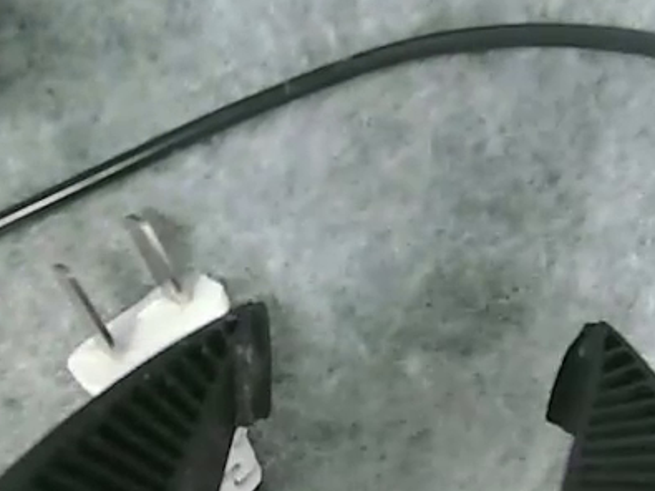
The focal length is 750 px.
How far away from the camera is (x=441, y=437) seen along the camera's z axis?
146 mm

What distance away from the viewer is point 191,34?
0.108m

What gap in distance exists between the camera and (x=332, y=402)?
0.449 ft

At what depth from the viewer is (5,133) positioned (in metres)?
0.106

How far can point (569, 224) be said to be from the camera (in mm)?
137

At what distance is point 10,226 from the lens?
0.358 ft

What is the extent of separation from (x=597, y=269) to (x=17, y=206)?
10.2 cm

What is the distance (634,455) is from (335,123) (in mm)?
63

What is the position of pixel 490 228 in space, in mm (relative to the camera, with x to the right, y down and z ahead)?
(29, -3, 132)

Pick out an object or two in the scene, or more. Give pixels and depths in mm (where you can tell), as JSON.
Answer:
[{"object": "black cord", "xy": [352, 75]}, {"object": "small white two-prong plug", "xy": [136, 312], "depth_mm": 121}]

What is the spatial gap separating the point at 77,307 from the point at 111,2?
4.7 cm

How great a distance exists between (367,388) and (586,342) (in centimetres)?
4.0

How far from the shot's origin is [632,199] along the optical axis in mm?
138

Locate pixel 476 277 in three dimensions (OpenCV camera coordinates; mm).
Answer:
(27, 6, 135)

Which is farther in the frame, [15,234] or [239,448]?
[239,448]

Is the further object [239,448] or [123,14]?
[239,448]

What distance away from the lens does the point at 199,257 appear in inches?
4.75
